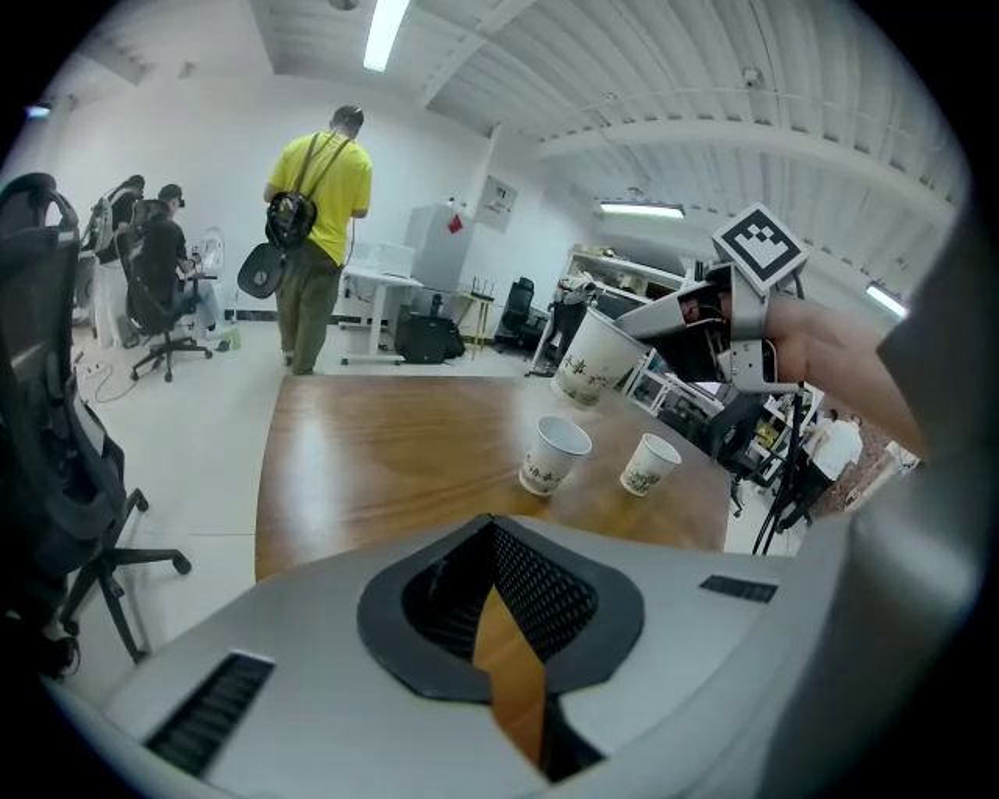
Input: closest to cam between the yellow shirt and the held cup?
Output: held cup
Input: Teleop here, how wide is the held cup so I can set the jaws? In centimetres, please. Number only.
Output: 6.0
